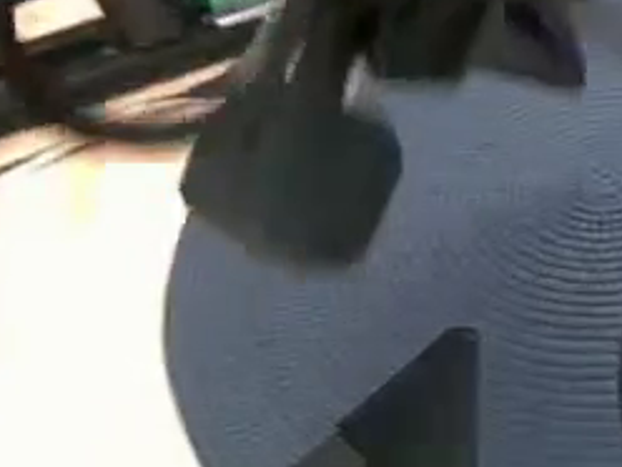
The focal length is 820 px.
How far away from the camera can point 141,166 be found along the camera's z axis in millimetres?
438

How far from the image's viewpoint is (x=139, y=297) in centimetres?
36.5

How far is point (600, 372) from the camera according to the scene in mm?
261

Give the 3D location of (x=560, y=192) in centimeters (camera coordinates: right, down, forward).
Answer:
(10.4, -1.7, 32.7)

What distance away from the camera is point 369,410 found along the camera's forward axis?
0.259ft

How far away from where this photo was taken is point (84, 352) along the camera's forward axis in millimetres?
351

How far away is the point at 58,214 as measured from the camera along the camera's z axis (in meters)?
0.428

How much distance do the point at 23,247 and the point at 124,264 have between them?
0.063 metres

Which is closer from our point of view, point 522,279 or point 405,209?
point 522,279

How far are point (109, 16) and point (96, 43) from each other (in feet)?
0.114

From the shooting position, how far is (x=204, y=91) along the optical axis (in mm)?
472

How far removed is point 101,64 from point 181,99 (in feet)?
0.193

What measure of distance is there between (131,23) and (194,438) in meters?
0.267

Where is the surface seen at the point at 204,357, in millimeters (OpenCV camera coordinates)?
(-39, 47, 326)

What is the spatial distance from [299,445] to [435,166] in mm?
144

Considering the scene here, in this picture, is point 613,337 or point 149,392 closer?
point 613,337

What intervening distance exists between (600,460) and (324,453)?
0.641ft

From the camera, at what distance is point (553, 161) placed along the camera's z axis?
0.343 m

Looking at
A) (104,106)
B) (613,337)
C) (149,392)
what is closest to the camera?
(613,337)

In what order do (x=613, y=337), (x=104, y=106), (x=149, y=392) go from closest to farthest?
(x=613, y=337)
(x=149, y=392)
(x=104, y=106)

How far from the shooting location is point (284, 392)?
0.300m

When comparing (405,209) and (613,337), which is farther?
(405,209)

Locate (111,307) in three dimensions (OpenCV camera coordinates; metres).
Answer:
(-0.082, 0.031, 0.365)
